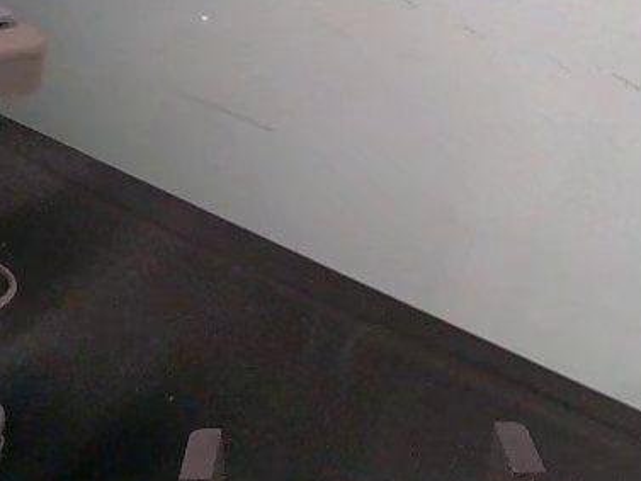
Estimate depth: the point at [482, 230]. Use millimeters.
710mm or so.
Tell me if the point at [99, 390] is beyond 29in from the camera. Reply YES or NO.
NO
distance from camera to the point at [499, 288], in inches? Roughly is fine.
29in from the camera.
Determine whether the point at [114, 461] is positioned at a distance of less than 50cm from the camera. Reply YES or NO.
YES
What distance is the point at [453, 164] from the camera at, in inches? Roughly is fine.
Close to 27in.
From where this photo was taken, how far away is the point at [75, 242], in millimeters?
I'd estimate 375mm.
